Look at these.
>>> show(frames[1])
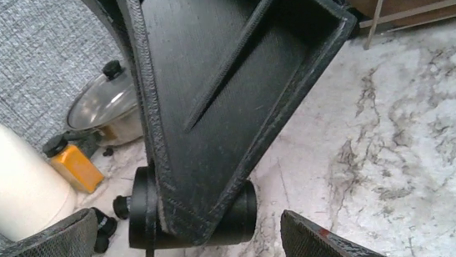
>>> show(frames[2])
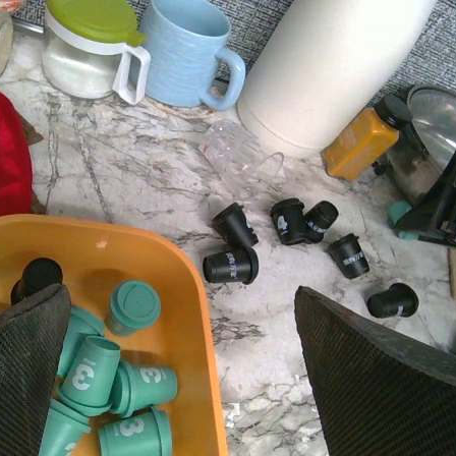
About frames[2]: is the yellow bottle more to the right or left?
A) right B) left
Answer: A) right
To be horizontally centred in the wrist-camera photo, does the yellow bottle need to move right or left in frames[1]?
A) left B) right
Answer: B) right
